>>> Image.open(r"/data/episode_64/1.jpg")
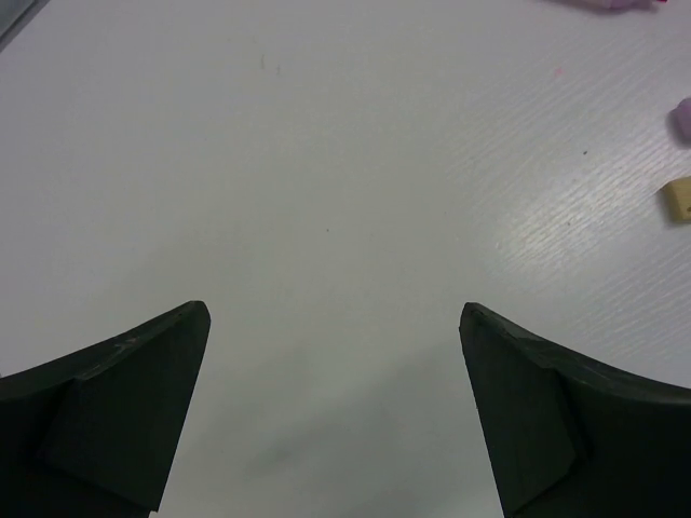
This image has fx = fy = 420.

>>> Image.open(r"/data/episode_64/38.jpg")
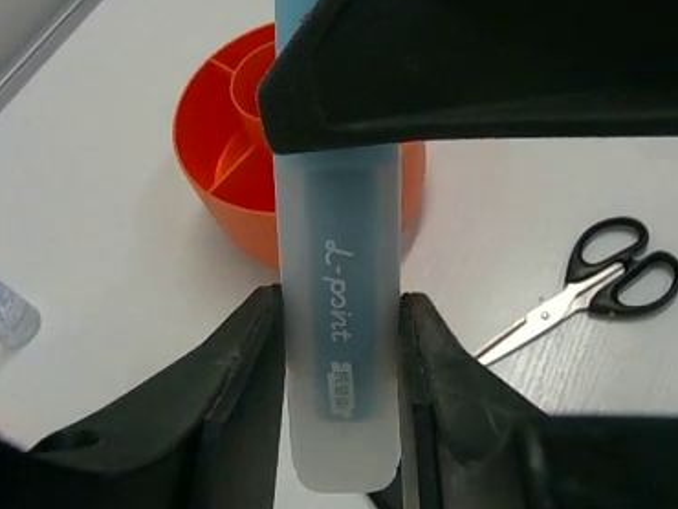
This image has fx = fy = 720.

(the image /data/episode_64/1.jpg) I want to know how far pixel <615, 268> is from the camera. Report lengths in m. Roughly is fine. 0.23
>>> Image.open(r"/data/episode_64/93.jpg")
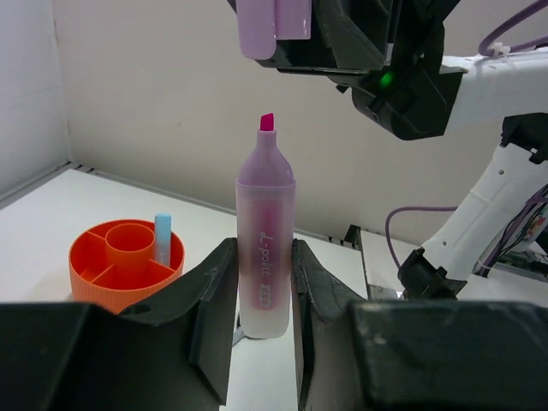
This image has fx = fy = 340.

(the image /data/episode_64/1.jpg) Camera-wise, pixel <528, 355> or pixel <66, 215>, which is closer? pixel <528, 355>
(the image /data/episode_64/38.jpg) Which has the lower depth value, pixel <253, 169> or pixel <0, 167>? pixel <253, 169>
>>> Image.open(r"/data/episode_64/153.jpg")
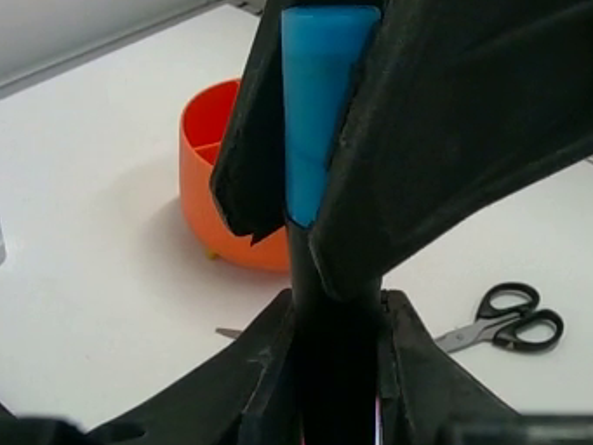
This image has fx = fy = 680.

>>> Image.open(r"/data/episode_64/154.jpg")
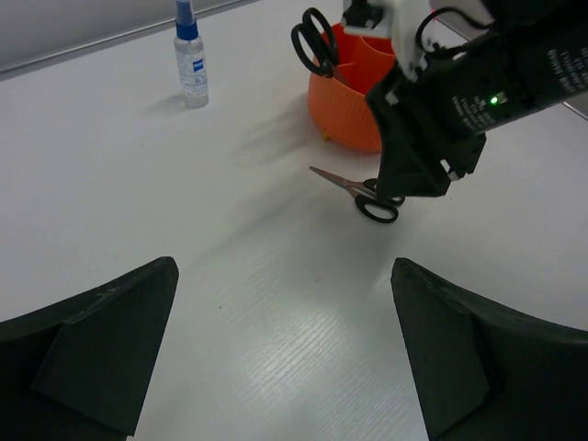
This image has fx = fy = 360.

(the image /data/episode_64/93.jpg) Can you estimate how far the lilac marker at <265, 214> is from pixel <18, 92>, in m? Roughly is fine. 0.75
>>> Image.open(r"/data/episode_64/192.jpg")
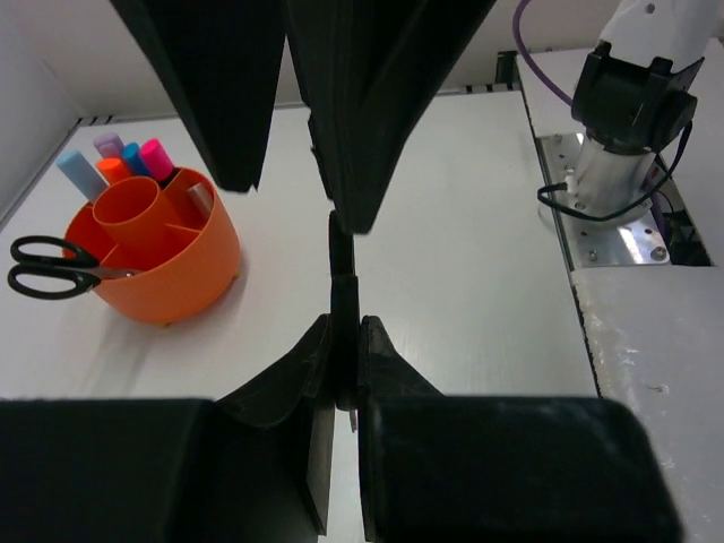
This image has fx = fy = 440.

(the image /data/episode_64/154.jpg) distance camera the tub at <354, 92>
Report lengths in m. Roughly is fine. 0.37
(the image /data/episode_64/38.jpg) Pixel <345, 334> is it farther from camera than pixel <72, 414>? no
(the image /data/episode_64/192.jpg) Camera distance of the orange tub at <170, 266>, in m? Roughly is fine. 0.38
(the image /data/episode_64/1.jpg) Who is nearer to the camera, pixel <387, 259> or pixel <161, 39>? pixel <387, 259>
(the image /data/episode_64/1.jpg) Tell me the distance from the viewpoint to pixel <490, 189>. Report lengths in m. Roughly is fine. 0.26
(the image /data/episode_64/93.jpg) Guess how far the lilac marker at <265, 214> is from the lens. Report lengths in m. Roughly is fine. 0.13
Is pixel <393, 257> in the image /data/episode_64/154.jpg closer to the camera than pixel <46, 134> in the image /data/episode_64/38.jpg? yes
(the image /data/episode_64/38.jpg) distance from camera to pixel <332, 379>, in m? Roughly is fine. 0.14
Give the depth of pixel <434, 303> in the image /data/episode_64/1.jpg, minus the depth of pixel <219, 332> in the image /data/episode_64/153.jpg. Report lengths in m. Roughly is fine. -0.21
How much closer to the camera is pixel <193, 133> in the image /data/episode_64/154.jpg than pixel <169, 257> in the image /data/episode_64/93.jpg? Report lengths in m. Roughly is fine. 0.08
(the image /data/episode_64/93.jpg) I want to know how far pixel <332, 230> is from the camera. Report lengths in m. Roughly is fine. 0.86
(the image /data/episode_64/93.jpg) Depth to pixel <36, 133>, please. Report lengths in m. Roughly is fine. 0.71
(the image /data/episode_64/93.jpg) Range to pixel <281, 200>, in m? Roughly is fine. 0.13
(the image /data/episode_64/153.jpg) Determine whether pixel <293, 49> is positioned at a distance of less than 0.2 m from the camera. yes
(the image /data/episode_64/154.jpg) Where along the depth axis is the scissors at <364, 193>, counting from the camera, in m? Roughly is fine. 0.42
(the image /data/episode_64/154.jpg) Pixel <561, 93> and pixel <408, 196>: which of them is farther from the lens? pixel <408, 196>
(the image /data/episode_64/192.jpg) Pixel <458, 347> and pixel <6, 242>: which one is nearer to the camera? pixel <458, 347>
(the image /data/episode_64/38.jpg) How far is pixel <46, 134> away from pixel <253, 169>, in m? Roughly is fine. 0.25
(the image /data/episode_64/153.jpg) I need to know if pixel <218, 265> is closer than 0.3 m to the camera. no
